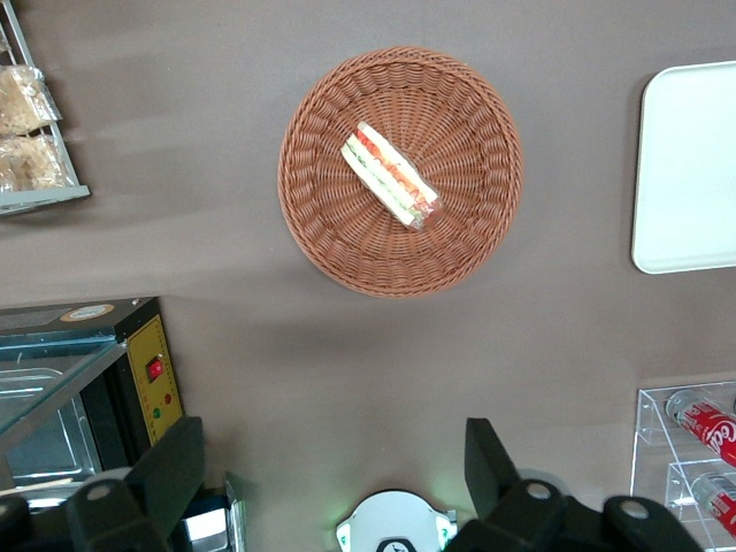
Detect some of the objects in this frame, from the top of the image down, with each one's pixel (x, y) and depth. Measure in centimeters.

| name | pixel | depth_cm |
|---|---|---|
| brown wicker basket | [458, 131] | 55.6 |
| plastic wrapped bread | [37, 162] | 53.2 |
| plastic wrapped bread | [382, 168] | 50.1 |
| gray metal rack | [10, 204] | 49.5 |
| white tray | [684, 219] | 60.5 |
| red coke bottle | [714, 428] | 59.1 |
| clear acrylic rack | [667, 459] | 71.3 |

